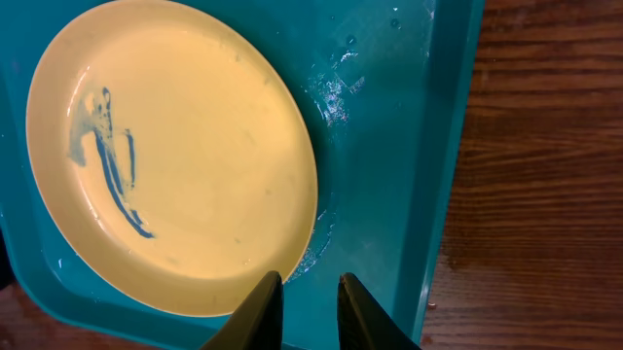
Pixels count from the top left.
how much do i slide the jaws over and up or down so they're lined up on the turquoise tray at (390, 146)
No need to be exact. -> Lining up the fingers on the turquoise tray at (390, 146) means moving them 42 millimeters right and 16 millimeters up.
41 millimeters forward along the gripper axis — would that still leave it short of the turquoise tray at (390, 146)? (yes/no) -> yes
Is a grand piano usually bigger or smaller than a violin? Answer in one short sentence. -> A grand piano is much bigger than a violin.
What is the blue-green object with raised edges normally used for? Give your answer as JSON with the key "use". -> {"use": "holding or carrying things"}
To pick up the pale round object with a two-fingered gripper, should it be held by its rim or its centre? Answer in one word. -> Rim
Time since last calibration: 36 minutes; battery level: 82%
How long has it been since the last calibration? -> 36 minutes
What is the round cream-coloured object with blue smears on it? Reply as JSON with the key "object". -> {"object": "plate"}
